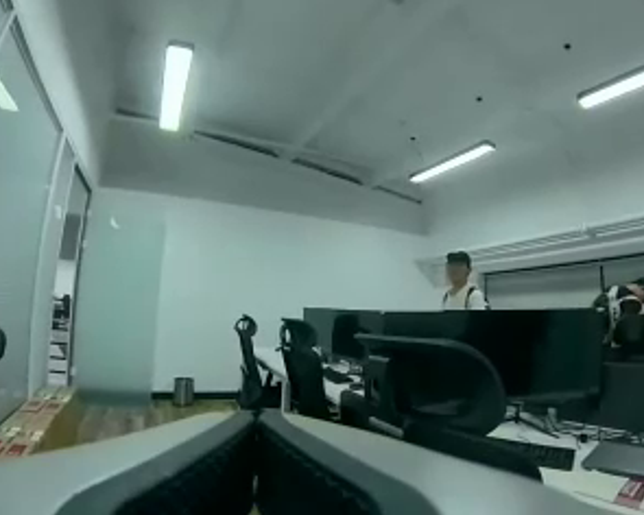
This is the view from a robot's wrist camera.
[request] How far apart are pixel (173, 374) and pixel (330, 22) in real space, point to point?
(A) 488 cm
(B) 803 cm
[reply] A
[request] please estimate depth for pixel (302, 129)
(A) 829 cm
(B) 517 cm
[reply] B
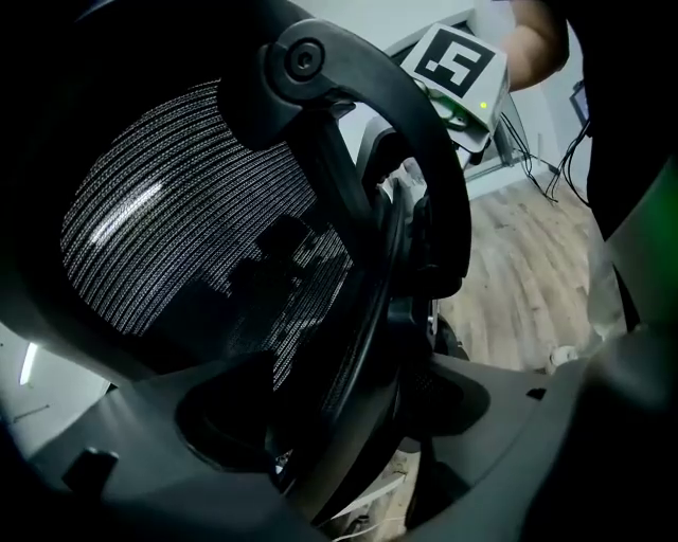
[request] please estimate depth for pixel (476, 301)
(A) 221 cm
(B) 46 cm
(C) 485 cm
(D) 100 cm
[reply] D
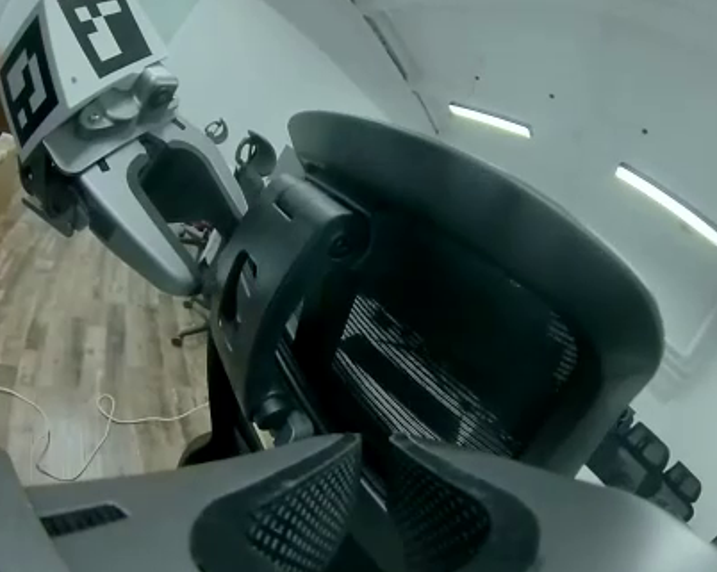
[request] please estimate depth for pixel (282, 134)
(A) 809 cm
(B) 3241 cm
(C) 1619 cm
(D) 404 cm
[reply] D
